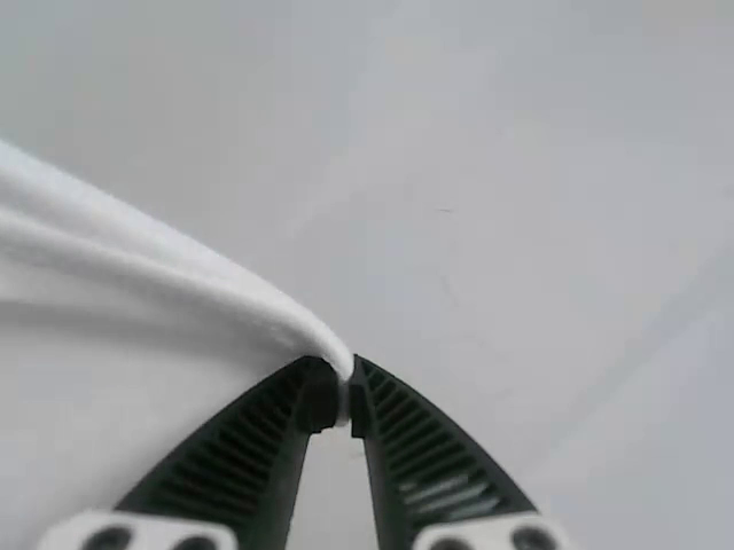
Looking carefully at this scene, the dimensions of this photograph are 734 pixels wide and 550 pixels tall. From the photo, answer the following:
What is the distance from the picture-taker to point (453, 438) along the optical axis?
9.8 cm

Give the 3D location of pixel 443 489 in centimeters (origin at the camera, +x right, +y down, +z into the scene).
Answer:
(1.1, 3.6, 8.6)

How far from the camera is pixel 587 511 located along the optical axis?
30.3 cm

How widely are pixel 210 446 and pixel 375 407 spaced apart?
0.109 ft

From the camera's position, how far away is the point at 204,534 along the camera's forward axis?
0.234ft

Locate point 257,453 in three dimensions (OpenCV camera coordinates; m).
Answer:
(-0.022, 0.032, 0.094)

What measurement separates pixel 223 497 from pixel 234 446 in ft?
0.04

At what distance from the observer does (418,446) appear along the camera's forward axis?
96mm

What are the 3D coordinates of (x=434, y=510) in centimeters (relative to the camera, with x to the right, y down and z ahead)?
(0.9, 3.7, 8.2)

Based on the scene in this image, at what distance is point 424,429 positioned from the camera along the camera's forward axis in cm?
10.1

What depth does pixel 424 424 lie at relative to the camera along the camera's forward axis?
0.335 feet

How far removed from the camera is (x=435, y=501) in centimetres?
8.4

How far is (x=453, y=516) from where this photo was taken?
0.08 m

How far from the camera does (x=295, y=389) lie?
4.52 inches
